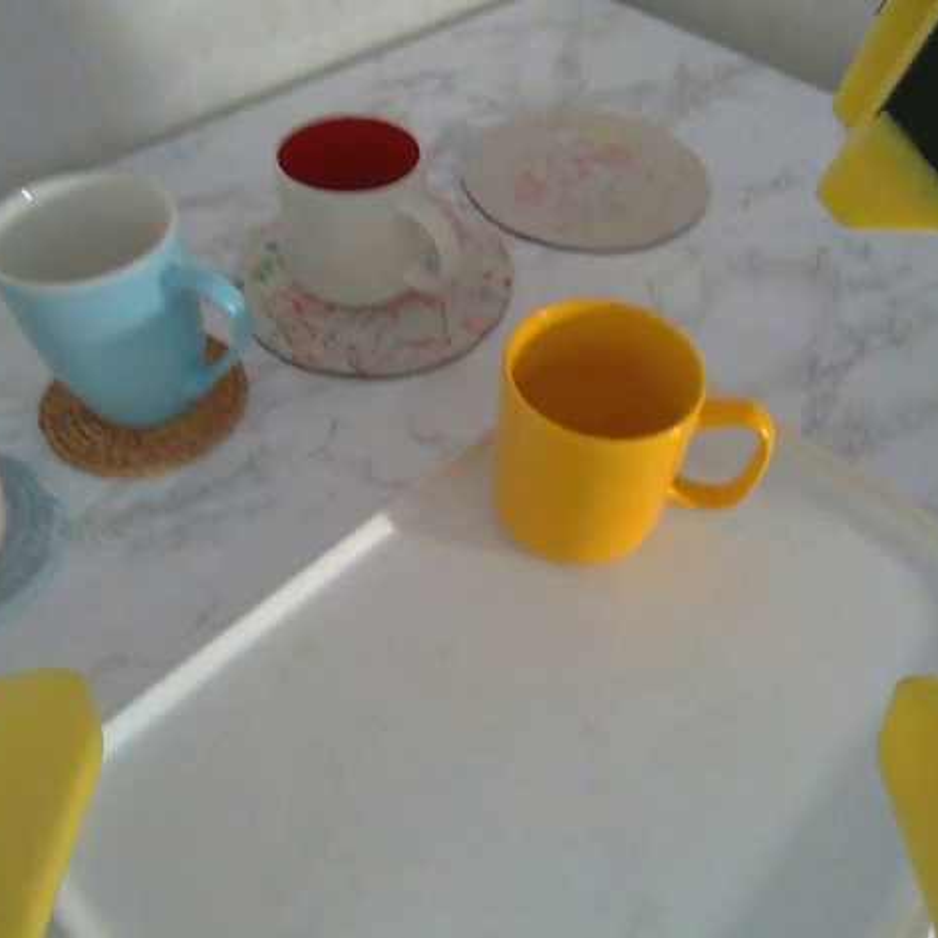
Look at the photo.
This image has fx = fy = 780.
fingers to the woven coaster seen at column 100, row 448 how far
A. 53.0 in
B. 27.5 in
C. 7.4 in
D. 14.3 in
D
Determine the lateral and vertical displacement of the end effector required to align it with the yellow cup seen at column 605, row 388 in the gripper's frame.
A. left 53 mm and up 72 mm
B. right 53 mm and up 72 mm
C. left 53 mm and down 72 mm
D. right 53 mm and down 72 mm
D
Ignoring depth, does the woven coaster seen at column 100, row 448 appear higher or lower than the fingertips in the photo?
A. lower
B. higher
B
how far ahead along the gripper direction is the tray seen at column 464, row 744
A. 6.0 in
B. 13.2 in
A
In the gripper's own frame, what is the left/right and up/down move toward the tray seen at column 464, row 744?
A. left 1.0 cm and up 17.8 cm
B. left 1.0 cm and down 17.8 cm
B
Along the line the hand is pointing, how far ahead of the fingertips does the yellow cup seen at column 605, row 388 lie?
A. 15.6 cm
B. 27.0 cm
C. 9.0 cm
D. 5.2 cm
B
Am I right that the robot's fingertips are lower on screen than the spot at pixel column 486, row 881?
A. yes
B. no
B
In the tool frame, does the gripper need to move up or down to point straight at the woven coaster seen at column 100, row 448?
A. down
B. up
A
